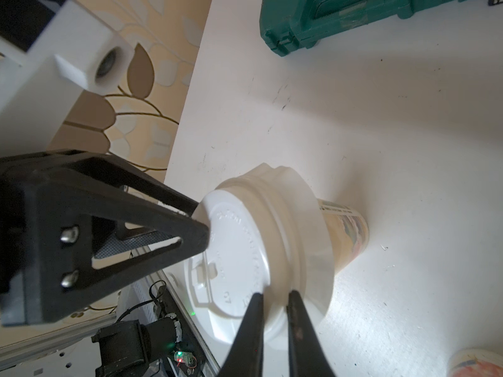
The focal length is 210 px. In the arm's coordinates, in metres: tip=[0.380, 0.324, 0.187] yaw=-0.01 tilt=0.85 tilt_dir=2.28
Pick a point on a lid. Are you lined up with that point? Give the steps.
Lid: at (235, 248)
Spot straight below the gripper: (276, 303)
Offset right in the picture ~ -0.024 m
Offset up in the picture ~ 0.021 m
Picture right, in the arm's axes = (cos(yaw), sin(yaw)) = (cos(-0.01), sin(-0.01)) = (1.000, -0.010)
Picture up, in the arm's axes = (-sin(yaw), cos(yaw)) = (0.010, 1.000)
Move = offset right * picture right + offset up * picture up = -0.024 * (1.000, -0.010) + 0.021 * (0.010, 1.000) = (-0.024, 0.021) m
New position = tip + move = (0.380, 0.324) + (-0.024, 0.021) = (0.356, 0.345) m
Length of the move = sqrt((-0.024)**2 + 0.021**2) = 0.032 m
Lined up (within 0.02 m)? 0.032 >= 0.02, so no
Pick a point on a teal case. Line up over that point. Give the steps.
Teal case: at (341, 22)
Spot straight below the gripper: (276, 303)
Offset right in the picture ~ -0.011 m (measured parallel to the ground, though from here the point appears right of the landing spot)
Offset up in the picture ~ 0.252 m
Picture right, in the arm's axes = (cos(yaw), sin(yaw)) = (cos(-0.01), sin(-0.01)) = (1.000, -0.010)
Picture up, in the arm's axes = (-sin(yaw), cos(yaw)) = (0.010, 1.000)
Move = offset right * picture right + offset up * picture up = -0.011 * (1.000, -0.010) + 0.252 * (0.010, 1.000) = (-0.008, 0.252) m
New position = tip + move = (0.380, 0.324) + (-0.008, 0.252) = (0.372, 0.576) m
Length of the move = sqrt((-0.008)**2 + 0.252**2) = 0.252 m
Already lined up (within 0.02 m)? 0.252 >= 0.02, so no
